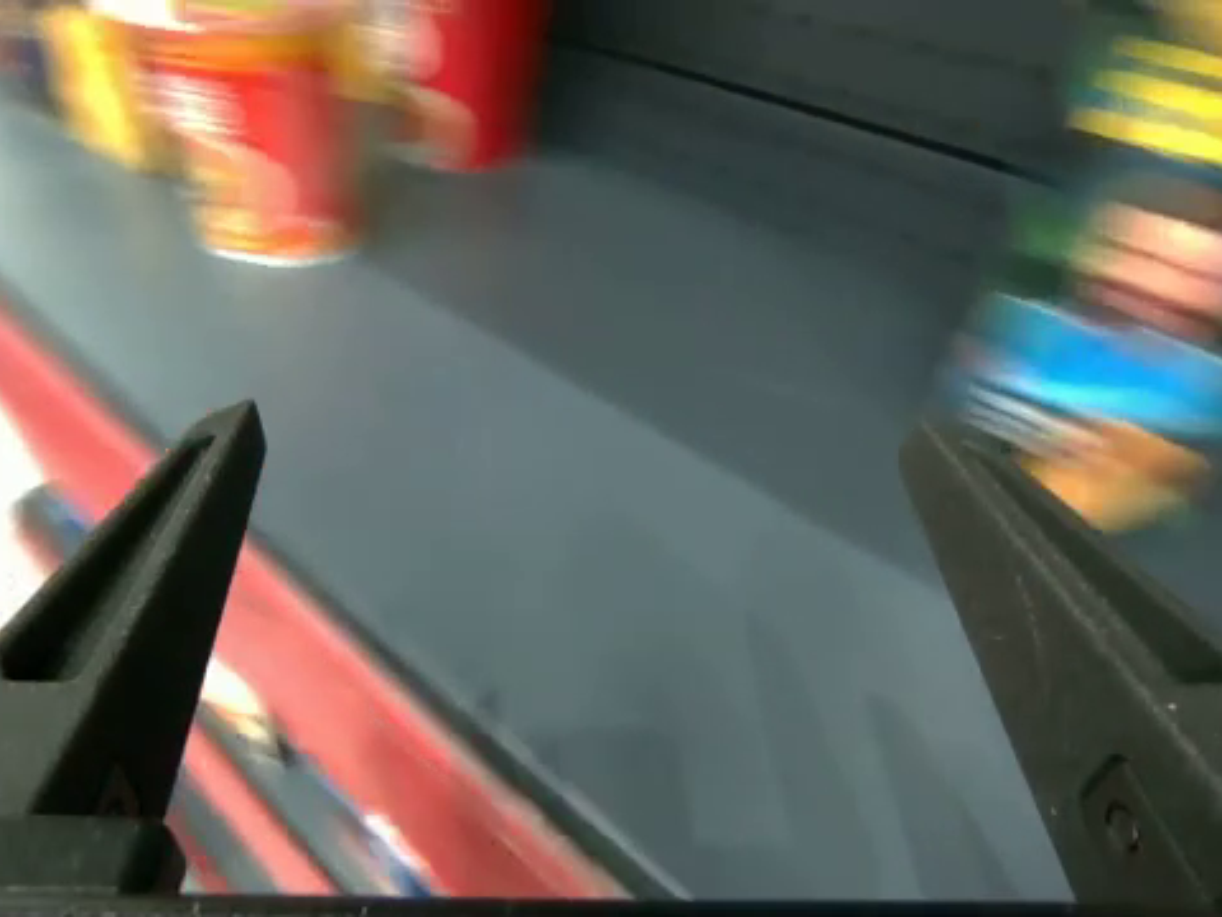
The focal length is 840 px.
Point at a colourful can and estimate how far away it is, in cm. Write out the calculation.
Pixel: (253, 105)
Edges: (182, 150), (347, 137)
Apparent span = √((347 − 182)² + (150 − 137)²) = 166 px
Real span ≈ 7.4 cm
Depth = focal length × real span ÷ apparent span = 840 × 7.4 ÷ 166 = 37.4 cm
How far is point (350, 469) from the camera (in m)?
0.292
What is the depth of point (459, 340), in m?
0.349
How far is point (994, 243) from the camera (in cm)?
37.1
